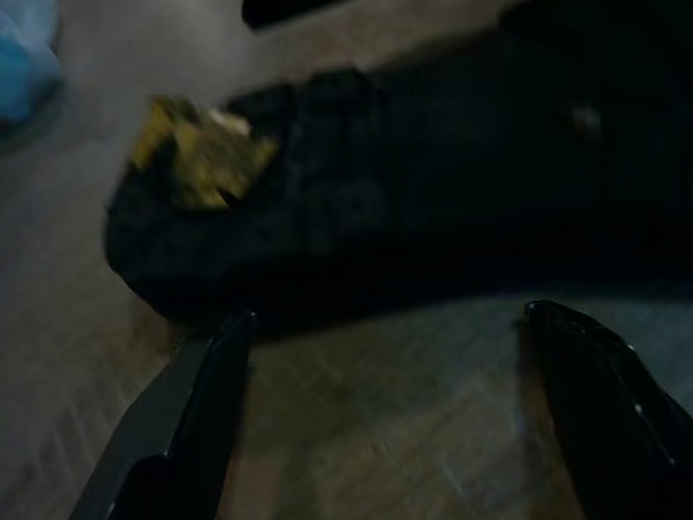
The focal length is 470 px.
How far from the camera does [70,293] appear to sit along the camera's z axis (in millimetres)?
196

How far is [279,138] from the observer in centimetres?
13.5

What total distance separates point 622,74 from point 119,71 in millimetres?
264

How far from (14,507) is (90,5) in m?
0.331

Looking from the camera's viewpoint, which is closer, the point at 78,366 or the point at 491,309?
the point at 491,309

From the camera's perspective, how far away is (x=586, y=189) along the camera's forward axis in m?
0.098

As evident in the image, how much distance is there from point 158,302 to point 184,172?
0.036 meters

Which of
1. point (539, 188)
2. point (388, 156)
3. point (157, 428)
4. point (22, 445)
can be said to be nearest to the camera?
point (157, 428)

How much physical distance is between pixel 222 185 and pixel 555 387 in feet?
0.303

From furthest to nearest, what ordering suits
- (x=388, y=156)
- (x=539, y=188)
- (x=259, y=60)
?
(x=259, y=60)
(x=388, y=156)
(x=539, y=188)

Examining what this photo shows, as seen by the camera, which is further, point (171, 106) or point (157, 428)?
point (171, 106)

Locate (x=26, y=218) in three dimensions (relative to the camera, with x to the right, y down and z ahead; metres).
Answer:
(-0.158, -0.020, 0.236)

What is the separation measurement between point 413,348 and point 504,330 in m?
0.024

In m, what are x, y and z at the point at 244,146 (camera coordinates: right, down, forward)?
(-0.028, -0.031, 0.130)

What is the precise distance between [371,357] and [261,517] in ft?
0.157

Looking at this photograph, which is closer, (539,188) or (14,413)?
(539,188)

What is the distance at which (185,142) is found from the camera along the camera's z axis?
0.131 meters

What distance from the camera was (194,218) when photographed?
5.01 inches

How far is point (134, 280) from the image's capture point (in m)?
0.129

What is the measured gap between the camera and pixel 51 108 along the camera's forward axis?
287 millimetres

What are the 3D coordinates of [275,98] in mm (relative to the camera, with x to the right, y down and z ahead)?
(-21, -49, 142)

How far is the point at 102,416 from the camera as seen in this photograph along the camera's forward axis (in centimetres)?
15.9

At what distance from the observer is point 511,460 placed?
104mm
